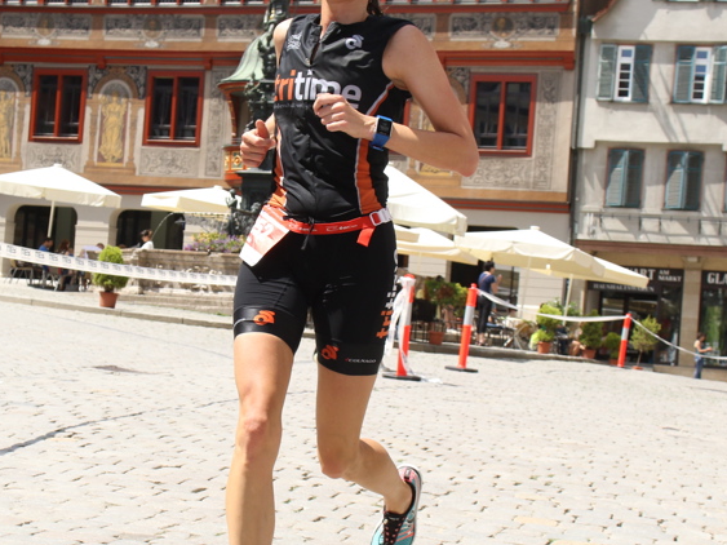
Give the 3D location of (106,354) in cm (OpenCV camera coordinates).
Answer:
(-274, 87, 1432)

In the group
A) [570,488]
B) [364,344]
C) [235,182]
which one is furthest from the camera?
[235,182]

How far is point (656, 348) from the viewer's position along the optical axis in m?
36.0

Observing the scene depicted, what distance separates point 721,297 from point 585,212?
13.7 ft

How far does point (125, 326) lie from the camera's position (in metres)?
19.6

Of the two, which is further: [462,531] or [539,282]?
[539,282]

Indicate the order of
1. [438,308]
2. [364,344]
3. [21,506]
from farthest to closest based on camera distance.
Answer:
[438,308] > [21,506] > [364,344]

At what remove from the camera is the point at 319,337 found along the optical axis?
13.0ft

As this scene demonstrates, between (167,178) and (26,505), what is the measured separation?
34.8m

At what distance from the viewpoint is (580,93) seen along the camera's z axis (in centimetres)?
3715

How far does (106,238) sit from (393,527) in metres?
36.8

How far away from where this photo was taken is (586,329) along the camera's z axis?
29608 millimetres

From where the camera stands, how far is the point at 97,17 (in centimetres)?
4049

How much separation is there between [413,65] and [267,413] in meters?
1.09

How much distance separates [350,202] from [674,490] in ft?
16.0

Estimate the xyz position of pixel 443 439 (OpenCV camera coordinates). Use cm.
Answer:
(56, 118, 962)

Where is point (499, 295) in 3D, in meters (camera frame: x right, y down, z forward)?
(3.50, 0.59, 35.45)

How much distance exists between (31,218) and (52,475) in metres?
36.9

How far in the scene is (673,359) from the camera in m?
36.5

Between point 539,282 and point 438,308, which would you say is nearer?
point 438,308

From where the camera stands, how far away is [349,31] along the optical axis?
159 inches

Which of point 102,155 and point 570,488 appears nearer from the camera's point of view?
point 570,488

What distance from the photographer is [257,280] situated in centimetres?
393
